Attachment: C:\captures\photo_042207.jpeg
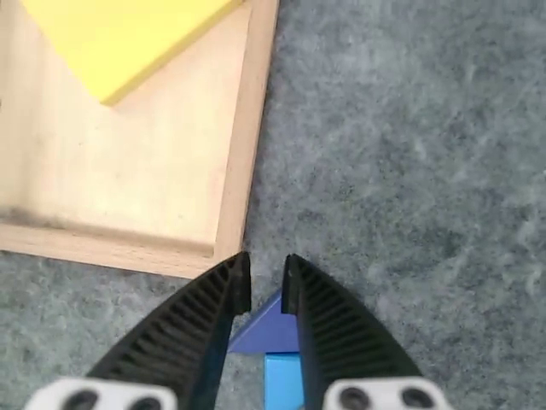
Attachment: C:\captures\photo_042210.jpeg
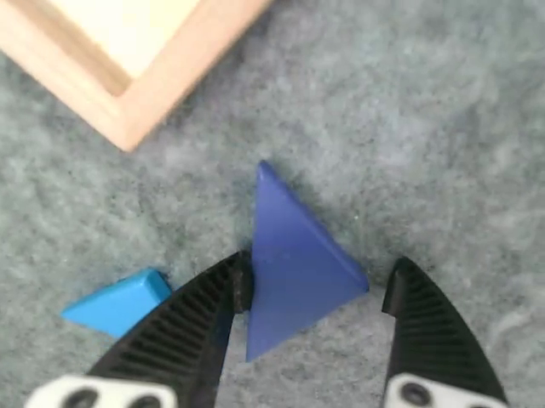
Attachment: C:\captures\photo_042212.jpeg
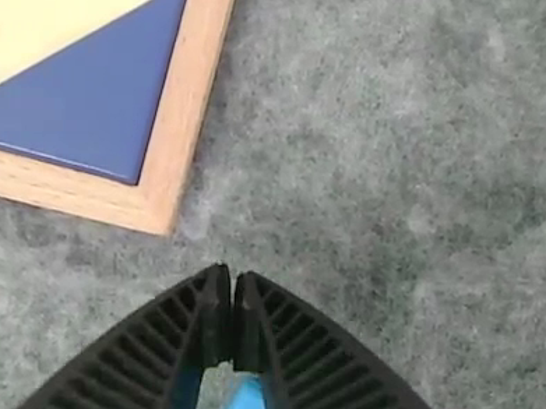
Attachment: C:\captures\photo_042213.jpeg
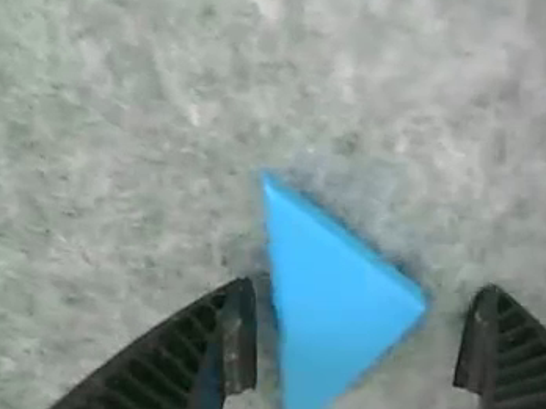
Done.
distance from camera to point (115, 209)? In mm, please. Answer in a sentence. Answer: The depth is 117 millimeters.
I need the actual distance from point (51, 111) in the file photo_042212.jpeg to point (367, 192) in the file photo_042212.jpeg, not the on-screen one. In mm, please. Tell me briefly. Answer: approx 78 millimeters
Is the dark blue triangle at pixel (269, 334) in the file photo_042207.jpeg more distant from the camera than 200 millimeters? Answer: no
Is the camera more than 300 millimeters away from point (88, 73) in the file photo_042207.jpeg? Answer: no
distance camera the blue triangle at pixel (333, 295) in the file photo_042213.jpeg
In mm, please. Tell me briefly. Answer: 116 millimeters from the camera.
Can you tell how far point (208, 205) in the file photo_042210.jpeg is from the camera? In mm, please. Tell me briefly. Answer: Somewhere near 114 millimeters.
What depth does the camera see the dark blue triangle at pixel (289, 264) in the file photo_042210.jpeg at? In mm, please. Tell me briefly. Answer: 113 millimeters.
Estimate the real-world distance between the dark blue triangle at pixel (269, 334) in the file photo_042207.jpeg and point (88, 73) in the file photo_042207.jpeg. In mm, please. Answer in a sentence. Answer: It comes to 124 millimeters.
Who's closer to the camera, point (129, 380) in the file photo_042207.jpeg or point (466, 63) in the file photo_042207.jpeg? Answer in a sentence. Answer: Point (129, 380) in the file photo_042207.jpeg is nearer the lens.
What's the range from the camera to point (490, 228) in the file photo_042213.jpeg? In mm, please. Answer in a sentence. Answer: It's roughly 122 millimeters from the lens.
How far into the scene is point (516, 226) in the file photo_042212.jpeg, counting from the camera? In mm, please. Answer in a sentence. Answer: I'd estimate 162 millimeters.
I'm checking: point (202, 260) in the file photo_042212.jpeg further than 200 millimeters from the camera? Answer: no
